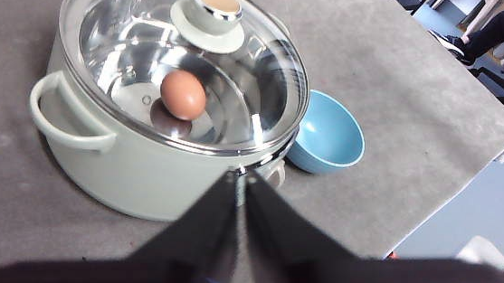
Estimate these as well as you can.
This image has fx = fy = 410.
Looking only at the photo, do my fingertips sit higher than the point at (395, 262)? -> Yes.
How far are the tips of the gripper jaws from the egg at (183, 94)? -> 297mm.
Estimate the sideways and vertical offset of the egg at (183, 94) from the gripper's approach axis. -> Left 59mm, then down 71mm.
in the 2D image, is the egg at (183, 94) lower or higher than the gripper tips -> Higher.
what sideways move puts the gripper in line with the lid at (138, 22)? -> Left 110mm.
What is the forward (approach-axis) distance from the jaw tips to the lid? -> 335mm.
